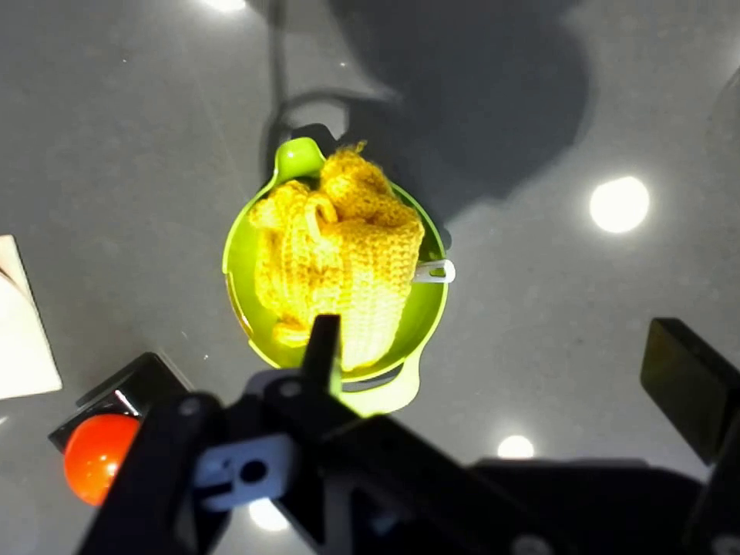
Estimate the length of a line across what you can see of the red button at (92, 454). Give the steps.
Actual size ≈ 7.4 cm
Edges: (74, 493), (113, 413)
Size in pixels = √((113 - 74)² + (493 - 413)²) = 89 px
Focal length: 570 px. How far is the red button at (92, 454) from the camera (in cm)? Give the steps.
Distance = focal length · actual size / size in pixels = 570 · 7.4 / 89 = 47.4 cm
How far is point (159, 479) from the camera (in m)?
0.088
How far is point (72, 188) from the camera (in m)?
0.529
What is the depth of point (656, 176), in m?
0.533
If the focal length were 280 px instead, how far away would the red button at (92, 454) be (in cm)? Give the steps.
Distance = focal length · actual size / size in pixels = 280 · 7.4 / 89 = 23.3 cm
